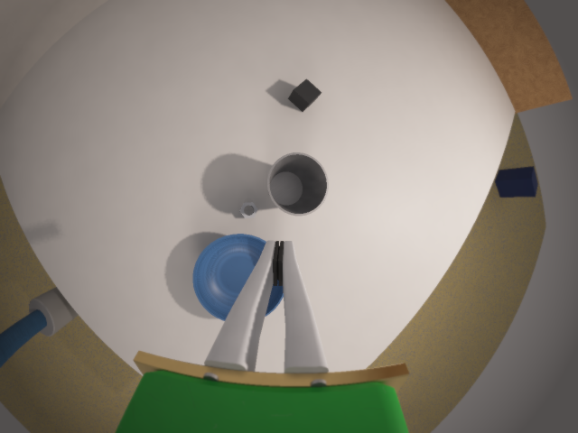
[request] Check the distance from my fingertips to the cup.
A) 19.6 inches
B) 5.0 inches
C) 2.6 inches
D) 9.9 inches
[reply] D
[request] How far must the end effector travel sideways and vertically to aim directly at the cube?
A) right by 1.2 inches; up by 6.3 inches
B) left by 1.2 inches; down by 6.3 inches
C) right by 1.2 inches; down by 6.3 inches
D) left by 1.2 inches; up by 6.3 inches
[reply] A
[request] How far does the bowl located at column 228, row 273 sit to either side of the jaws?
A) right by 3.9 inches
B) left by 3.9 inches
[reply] B
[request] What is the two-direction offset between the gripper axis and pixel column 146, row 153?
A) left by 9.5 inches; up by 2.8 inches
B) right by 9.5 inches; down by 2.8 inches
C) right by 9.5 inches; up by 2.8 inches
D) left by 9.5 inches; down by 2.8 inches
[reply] A
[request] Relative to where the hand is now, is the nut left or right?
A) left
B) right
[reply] A
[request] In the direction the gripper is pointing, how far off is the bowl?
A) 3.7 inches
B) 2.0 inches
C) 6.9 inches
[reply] C
